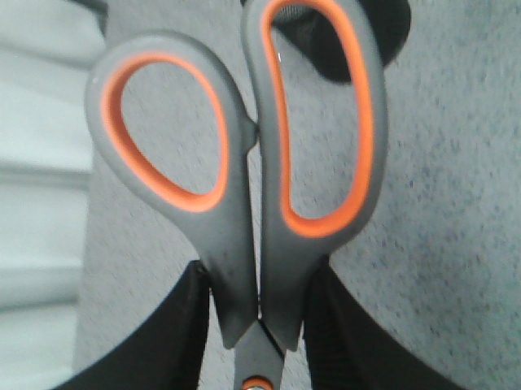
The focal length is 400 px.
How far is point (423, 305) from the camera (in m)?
0.256
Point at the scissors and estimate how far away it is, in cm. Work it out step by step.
Position in the image: (261, 327)
Edge pixels: (128, 187), (373, 209)
Span in pixels = √((373 - 128)² + (209 - 187)²) = 246 px
Physical span ≈ 6.9 cm
Depth = focal length × physical span / span in pixels = 400 × 6.9 / 246 = 11.2 cm
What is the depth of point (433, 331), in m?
0.250
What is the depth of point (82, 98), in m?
0.484
